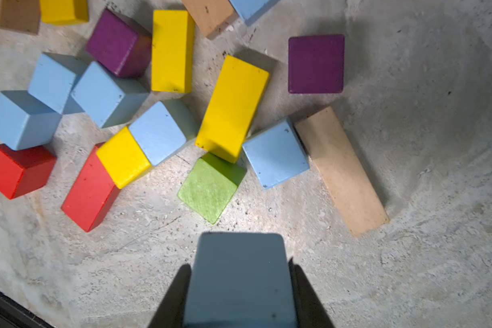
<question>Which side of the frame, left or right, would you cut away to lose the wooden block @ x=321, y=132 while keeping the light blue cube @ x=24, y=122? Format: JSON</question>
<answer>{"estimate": "right"}</answer>
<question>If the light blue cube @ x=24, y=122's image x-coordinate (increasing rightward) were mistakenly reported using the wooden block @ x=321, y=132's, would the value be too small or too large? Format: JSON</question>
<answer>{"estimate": "too large"}</answer>
